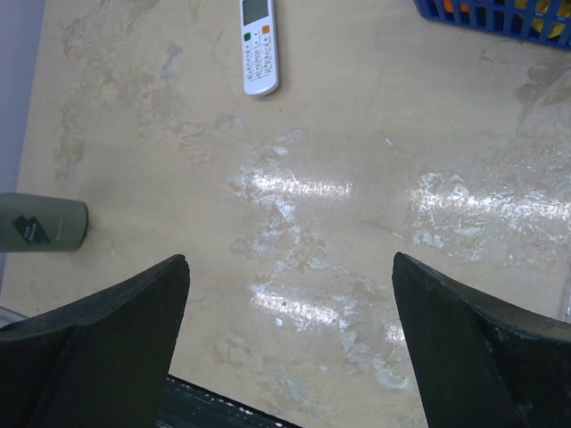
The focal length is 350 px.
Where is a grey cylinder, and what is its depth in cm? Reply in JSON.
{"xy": [41, 222], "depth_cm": 49.2}
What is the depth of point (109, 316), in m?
0.085
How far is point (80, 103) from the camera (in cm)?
59.2
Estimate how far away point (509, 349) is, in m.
0.068
